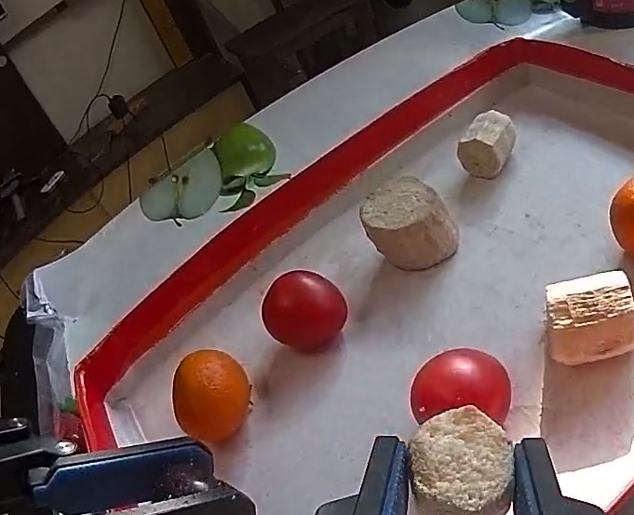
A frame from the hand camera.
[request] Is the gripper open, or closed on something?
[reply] Closed on a pale chunk
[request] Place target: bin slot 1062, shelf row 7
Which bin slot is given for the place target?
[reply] The place target is bin slot 1062.
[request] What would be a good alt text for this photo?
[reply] A robot gripper works over a red-rimmed white tray holding round red and orange items and pale, rough chunks.
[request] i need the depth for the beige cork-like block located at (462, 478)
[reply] 10.5cm
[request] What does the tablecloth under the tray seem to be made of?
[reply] Plastic or vinyl, printed with apples
